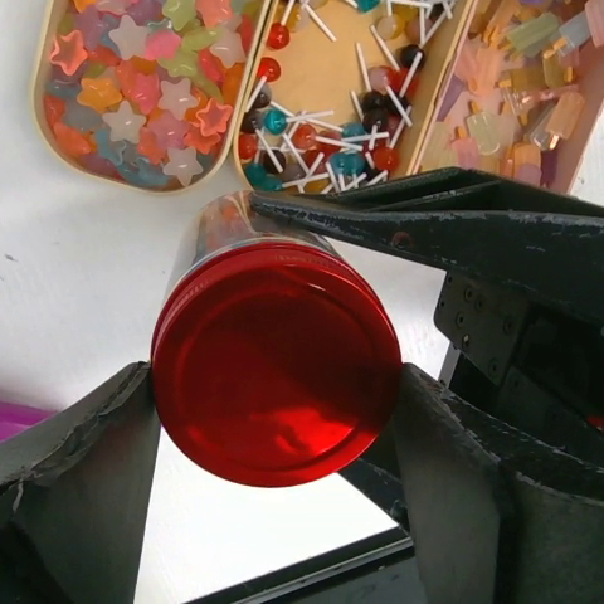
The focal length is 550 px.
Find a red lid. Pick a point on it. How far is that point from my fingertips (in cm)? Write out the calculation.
Where the fingertips would meet: pixel (277, 375), depth ≈ 14.9 cm
Red lid: pixel (274, 346), depth ≈ 13.3 cm
Ahead = object depth − fingertip depth = 13.3 − 14.9 = -1.6 cm
Right of the fingertips ≈ -0.1 cm
Down from the fingertips ≈ -0.9 cm
Total distance = √(ahead² + right² + down²) = √((-1.6)² + (-0.1)² + (-0.9)²) = 1.8 cm
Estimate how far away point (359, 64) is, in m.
0.325
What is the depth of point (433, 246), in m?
0.146
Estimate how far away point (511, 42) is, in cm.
33.0
